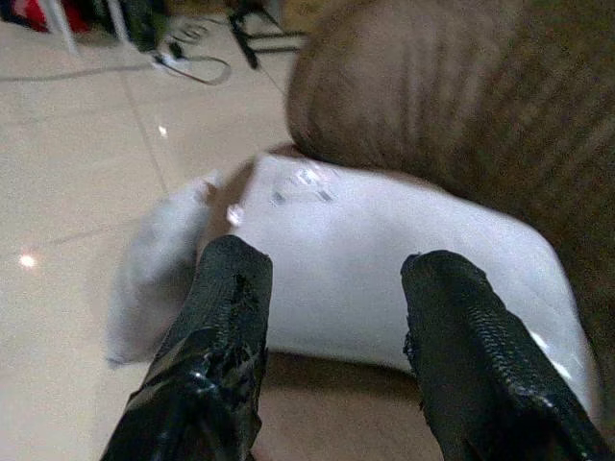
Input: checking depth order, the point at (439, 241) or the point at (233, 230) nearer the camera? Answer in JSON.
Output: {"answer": "point at (439, 241)"}
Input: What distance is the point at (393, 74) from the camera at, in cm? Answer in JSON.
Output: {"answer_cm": 63.1}
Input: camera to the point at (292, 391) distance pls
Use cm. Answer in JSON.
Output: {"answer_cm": 46.5}
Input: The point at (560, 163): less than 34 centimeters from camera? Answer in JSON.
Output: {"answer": false}
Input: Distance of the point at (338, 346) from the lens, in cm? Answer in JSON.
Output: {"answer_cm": 38.9}
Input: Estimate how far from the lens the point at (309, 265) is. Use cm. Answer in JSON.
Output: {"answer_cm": 38.4}
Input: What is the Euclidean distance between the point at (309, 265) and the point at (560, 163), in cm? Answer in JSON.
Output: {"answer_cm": 42.9}
